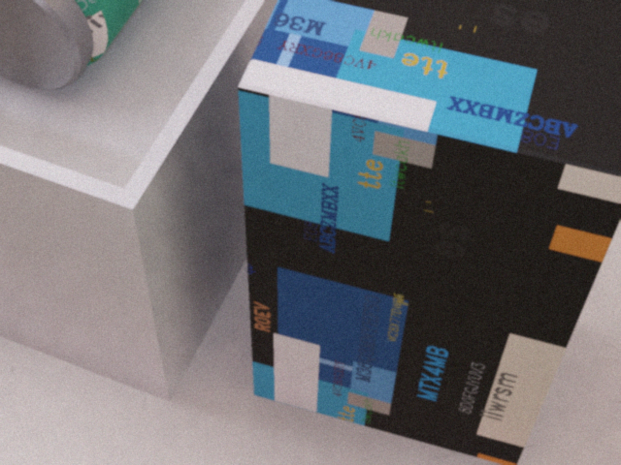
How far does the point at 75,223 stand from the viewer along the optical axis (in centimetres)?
32.9

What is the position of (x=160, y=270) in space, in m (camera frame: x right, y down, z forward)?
(-0.048, 0.012, 0.349)

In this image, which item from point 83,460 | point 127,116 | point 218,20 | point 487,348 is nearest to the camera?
point 487,348

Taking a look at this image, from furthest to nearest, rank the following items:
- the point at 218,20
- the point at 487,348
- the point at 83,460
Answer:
the point at 218,20
the point at 83,460
the point at 487,348

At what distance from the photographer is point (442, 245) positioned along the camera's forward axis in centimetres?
30.0

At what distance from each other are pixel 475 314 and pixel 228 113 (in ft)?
0.350

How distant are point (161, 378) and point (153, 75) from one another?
16.4 centimetres

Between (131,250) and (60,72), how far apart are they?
16.6 centimetres

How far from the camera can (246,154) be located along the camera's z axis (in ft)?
0.962

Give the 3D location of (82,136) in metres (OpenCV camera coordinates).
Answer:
(-0.099, -0.042, 0.477)

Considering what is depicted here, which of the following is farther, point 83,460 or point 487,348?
point 83,460

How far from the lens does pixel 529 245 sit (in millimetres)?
289

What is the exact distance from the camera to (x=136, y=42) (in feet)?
1.676

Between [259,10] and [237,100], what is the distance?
0.101 feet

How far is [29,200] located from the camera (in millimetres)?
329

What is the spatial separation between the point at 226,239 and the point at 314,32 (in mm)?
141

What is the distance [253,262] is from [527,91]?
0.105 m

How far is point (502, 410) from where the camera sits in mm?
363

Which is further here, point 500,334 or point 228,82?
point 228,82

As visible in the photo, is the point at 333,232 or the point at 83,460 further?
the point at 83,460

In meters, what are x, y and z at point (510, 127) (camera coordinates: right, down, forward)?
(0.048, -0.025, 0.265)

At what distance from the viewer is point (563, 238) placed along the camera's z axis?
282mm

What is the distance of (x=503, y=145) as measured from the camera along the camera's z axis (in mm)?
262
